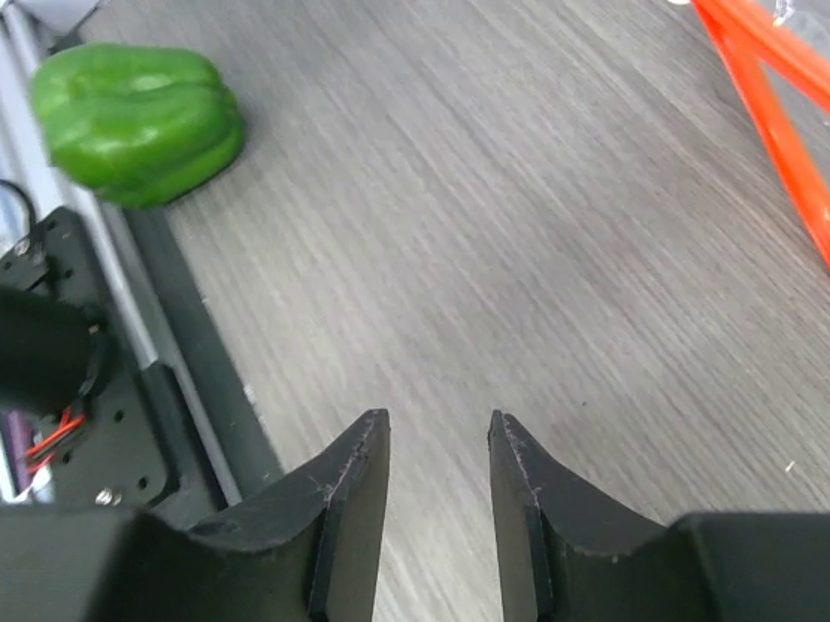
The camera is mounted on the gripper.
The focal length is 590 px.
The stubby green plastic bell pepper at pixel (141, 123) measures 88 millimeters across.
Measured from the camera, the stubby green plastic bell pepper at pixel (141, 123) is 273 millimeters away.
